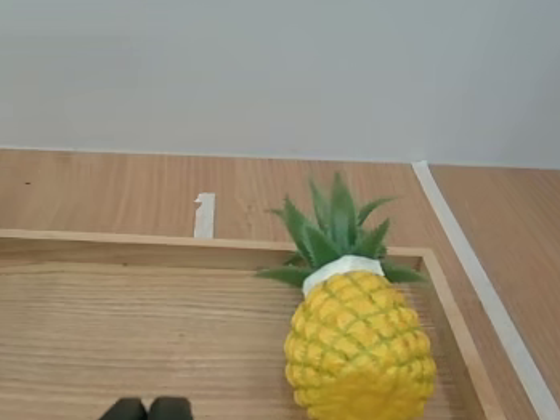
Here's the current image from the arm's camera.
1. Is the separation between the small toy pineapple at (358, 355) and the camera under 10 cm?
No
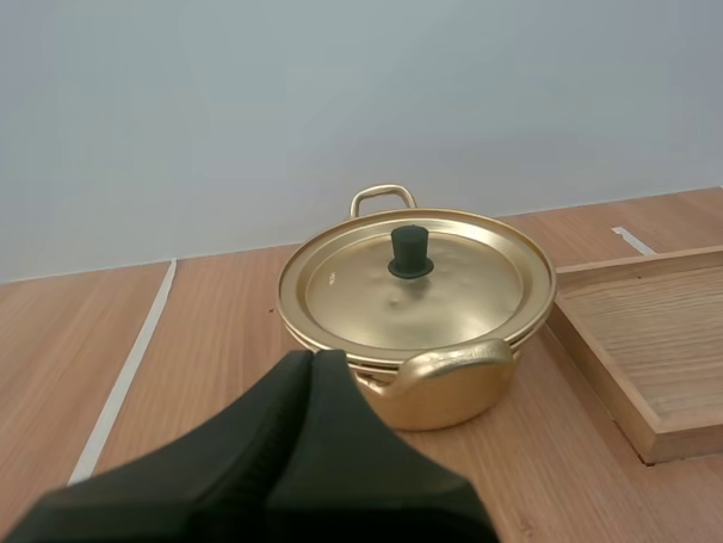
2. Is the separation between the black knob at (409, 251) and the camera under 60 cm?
Yes
